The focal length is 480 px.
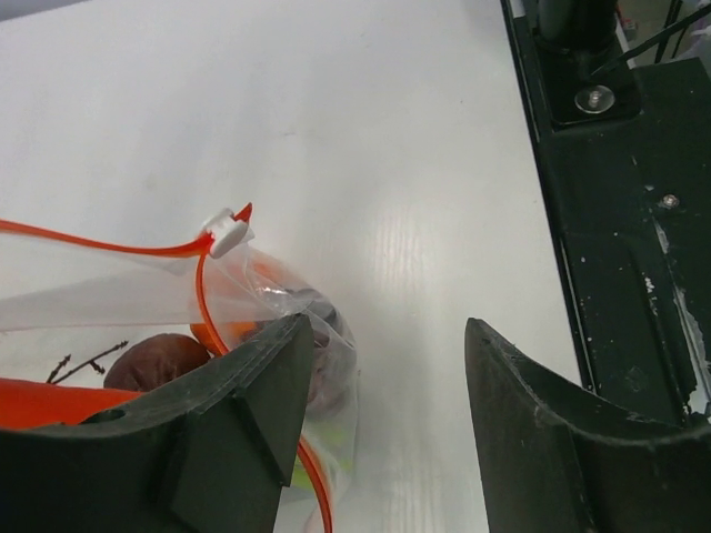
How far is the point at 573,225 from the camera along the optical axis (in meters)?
0.34

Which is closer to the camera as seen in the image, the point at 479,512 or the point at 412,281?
the point at 479,512

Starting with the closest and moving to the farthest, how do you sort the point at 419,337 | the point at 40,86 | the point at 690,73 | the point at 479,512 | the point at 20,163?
the point at 479,512, the point at 419,337, the point at 690,73, the point at 20,163, the point at 40,86

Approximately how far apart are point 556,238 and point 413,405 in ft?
0.52

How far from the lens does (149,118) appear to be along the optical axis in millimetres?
525

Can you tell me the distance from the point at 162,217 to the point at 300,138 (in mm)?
144

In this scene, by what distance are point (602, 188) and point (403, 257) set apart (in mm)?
156

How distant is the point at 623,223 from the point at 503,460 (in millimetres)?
297

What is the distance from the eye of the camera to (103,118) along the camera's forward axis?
546mm

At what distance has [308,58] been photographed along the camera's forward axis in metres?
0.50

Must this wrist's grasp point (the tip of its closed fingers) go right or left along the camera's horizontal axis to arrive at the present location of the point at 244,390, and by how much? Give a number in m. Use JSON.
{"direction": "left", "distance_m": 0.030}

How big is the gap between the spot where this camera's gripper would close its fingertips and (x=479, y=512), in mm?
190

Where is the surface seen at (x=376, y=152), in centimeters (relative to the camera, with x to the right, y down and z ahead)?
(1.9, -9.8, 41.8)

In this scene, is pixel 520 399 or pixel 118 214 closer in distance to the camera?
pixel 520 399

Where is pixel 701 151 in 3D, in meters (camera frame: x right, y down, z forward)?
(0.253, -0.085, 0.329)

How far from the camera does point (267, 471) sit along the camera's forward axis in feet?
0.35

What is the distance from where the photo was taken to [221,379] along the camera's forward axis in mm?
94

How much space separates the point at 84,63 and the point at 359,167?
15.98 inches

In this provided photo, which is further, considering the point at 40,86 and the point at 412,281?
the point at 40,86

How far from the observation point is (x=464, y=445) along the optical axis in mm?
294

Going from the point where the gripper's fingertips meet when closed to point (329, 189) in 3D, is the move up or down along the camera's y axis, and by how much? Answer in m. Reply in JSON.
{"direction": "up", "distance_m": 0.084}

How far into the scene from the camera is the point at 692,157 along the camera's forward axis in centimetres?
32.9

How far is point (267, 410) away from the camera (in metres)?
0.10

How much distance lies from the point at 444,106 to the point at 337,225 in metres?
0.14

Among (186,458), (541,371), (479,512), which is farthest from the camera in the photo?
(479,512)

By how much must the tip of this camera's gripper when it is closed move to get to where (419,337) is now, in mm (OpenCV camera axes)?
(35, 31, 185)

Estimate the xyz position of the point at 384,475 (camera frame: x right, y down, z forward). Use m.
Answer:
(0.019, 0.132, 0.300)
